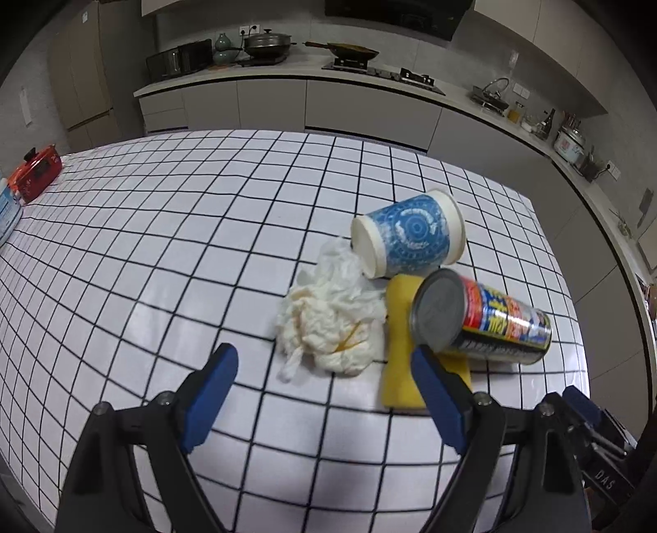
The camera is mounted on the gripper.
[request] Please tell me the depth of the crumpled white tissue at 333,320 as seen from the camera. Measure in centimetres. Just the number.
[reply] 15.5
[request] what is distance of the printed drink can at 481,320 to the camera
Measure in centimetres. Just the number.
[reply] 11.9
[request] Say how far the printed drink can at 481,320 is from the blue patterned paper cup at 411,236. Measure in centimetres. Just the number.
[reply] 8.6
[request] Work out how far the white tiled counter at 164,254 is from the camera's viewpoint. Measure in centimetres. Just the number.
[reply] 21.8
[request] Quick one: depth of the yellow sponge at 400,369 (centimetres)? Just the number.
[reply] 15.2
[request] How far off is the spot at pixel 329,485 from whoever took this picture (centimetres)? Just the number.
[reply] 12.5
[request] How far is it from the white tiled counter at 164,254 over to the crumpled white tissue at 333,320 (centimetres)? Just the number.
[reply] 18.4
